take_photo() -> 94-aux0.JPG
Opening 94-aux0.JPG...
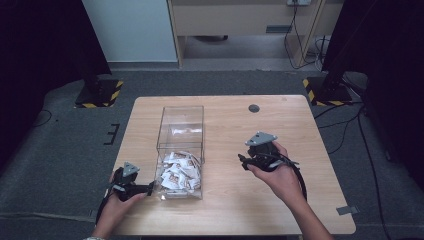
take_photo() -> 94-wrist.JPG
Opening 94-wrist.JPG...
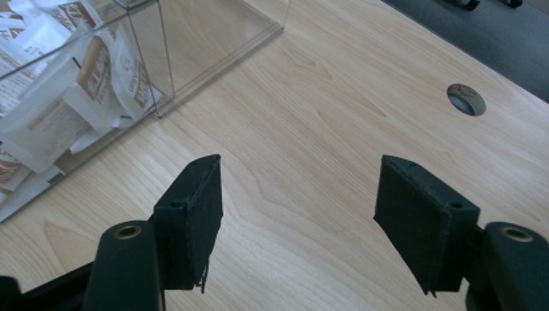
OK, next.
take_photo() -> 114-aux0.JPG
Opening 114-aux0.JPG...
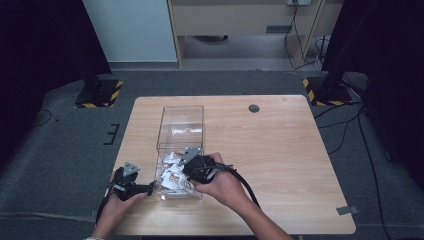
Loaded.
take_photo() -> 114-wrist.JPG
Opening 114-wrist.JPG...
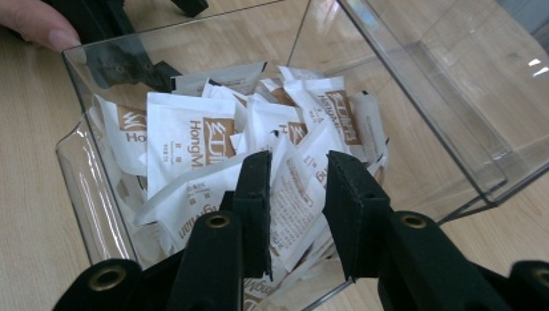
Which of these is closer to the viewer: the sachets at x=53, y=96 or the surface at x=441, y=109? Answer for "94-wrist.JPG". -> the sachets at x=53, y=96
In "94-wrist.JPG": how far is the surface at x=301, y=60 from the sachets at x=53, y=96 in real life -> approx. 9.3 inches
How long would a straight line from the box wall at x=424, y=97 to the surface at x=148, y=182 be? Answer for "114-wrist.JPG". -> approx. 5.8 inches
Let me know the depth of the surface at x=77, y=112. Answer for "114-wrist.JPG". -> approx. 8.7 inches
